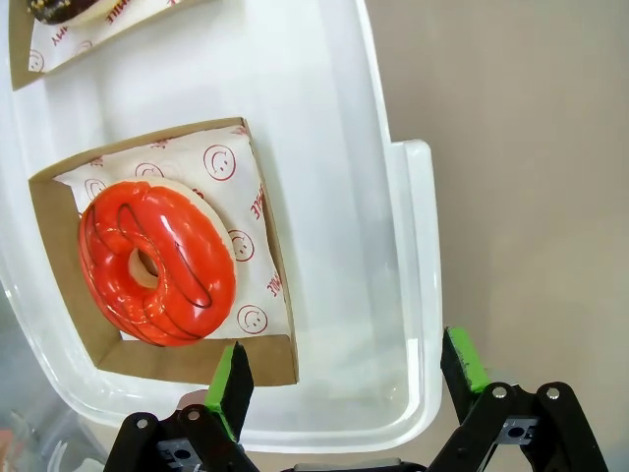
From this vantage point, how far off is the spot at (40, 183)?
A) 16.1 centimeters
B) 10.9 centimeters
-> A) 16.1 centimeters
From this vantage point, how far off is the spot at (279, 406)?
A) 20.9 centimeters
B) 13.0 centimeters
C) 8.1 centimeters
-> A) 20.9 centimeters
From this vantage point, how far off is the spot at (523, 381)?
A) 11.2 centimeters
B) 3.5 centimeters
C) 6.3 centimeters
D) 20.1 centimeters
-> D) 20.1 centimeters
